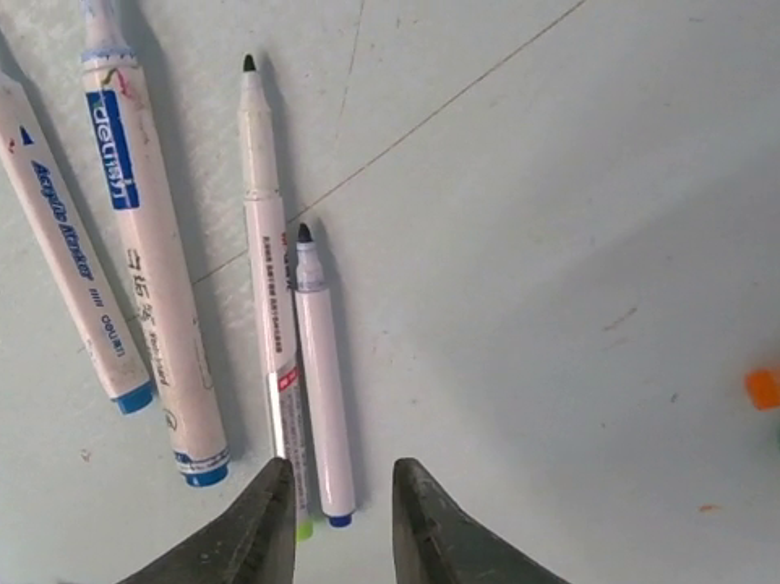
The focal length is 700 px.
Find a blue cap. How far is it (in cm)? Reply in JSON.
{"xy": [135, 401], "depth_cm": 20.2}
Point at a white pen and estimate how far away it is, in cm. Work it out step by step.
Pixel: (112, 73)
Opposite edges: (123, 246), (178, 233)
Size in pixels = √((178 - 123)² + (246 - 233)²) = 57 px
Physical size ≈ 1.4 cm
Depth = focal length · physical size / size in pixels = 700 · 1.4 / 57 = 17.2 cm
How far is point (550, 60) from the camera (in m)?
0.155
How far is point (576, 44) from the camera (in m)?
0.153
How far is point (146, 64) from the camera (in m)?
0.174
